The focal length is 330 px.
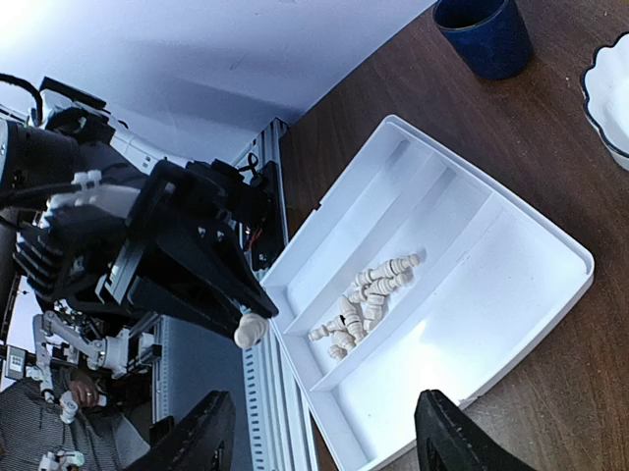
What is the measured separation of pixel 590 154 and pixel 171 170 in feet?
1.049

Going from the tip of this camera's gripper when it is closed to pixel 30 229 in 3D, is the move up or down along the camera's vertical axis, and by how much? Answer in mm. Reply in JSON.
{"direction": "up", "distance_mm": 56}

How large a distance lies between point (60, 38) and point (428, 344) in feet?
2.379

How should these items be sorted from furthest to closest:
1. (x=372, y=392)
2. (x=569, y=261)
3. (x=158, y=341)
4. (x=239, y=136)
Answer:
(x=158, y=341)
(x=239, y=136)
(x=372, y=392)
(x=569, y=261)

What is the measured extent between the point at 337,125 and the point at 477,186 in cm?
26.8

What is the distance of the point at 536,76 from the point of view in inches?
10.62

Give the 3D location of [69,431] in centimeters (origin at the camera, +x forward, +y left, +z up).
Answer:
(65.1, 72.1, -57.2)

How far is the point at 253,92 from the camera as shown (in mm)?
591

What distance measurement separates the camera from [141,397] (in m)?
0.817

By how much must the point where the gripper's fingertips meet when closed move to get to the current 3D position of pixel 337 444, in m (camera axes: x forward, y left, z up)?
(0.180, -0.016, -0.147)

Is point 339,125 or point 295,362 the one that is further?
point 339,125

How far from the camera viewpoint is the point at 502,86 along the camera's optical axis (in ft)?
0.979

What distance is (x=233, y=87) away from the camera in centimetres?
57.3

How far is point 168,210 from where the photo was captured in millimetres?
165

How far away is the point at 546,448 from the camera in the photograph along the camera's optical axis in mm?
173

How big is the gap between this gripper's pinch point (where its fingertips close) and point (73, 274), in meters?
0.118

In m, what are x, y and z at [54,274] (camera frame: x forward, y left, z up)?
(0.100, 0.102, -0.016)

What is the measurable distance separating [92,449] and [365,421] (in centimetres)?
90.9

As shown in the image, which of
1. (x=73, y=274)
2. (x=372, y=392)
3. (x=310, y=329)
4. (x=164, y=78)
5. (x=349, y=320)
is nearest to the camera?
(x=73, y=274)

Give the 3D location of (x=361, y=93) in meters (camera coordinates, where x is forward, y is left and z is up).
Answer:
(0.473, -0.063, 0.211)

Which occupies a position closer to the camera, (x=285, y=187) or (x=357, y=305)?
(x=357, y=305)

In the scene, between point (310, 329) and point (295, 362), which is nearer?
point (295, 362)

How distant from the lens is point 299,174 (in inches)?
20.54

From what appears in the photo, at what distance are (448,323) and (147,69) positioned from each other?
0.616 m

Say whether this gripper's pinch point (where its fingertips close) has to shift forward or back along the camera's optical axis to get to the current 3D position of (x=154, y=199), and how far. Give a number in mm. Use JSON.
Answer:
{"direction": "forward", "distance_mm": 79}

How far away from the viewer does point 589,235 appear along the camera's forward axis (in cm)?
20.4

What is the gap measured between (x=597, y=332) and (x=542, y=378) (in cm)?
5.5
